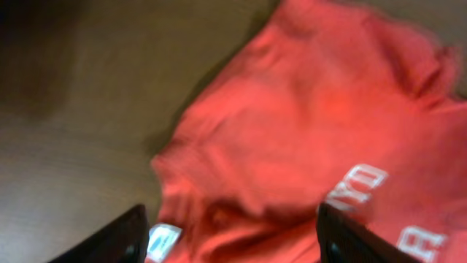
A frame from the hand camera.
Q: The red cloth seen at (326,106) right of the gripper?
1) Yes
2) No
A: 1
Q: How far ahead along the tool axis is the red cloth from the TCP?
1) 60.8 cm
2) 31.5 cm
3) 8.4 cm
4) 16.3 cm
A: 4
